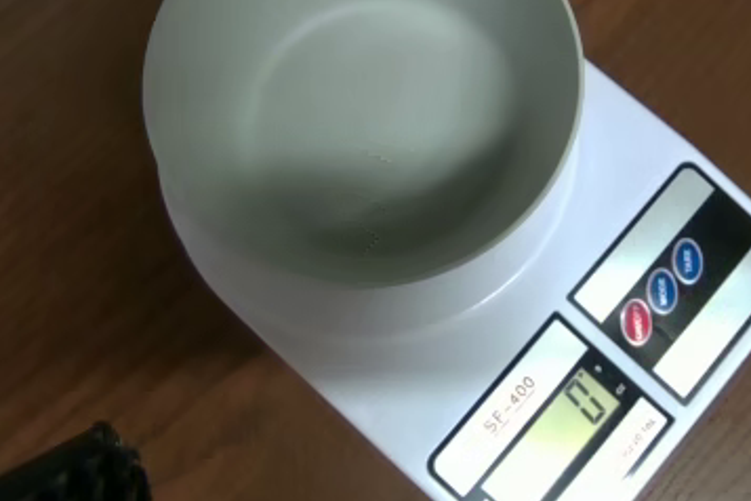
How far are you from the white digital scale seen at 526,371? Measure from the fingertips. I need it in cm.
13.8

How far are you from the pale display seen at 581,407? Measure from the fingertips. I need it in cm.
14.4

